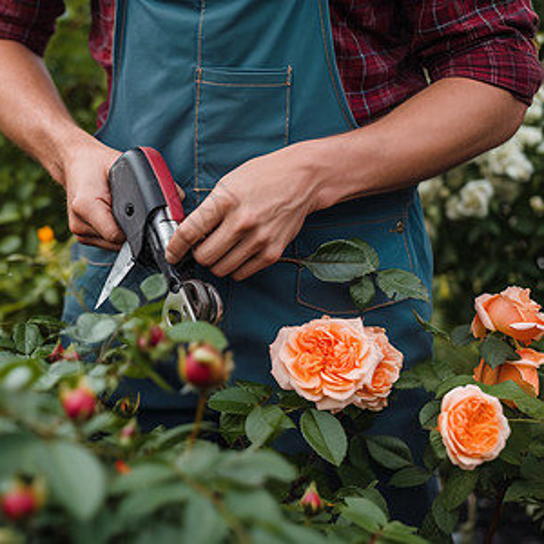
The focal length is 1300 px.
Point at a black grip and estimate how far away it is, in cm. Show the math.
Pixel: (135, 196)
Opposite edges: (131, 149), (138, 256)
Span in the image = √((138 − 131)² + (256 − 149)²) = 107 px
Actual span ≈ 9.4 cm
Depth = focal length × actual span ÷ span in the image = 1300 × 9.4 ÷ 107 = 114.2 cm
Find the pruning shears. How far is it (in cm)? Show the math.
Pixel: (153, 234)
Opposite edges: (124, 153), (187, 320)
Span in the image = √((187 − 124)² + (320 − 153)²) = 178 px
Actual span ≈ 15.6 cm
Depth = focal length × actual span ÷ span in the image = 1300 × 15.6 ÷ 178 = 113.9 cm
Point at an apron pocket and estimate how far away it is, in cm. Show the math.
Pixel: (238, 118)
Opposite edges: (196, 187), (271, 69)
Span in the image = √((271 − 196)² + (187 − 69)²) = 140 px
Actual span ≈ 12.9 cm
Depth = focal length × actual span ÷ span in the image = 1300 × 12.9 ÷ 140 = 119.8 cm
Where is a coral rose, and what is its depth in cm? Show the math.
Pixel: (325, 359)
Opposite edges: (272, 361), (381, 359)
Span in the image = √((381 − 272)² + (361 − 359)²) = 109 px
Actual span ≈ 9.2 cm
Depth = focal length × actual span ÷ span in the image = 1300 × 9.2 ÷ 109 = 109.7 cm
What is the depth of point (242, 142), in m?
1.204
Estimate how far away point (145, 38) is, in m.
1.232
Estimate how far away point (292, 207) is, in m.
1.126
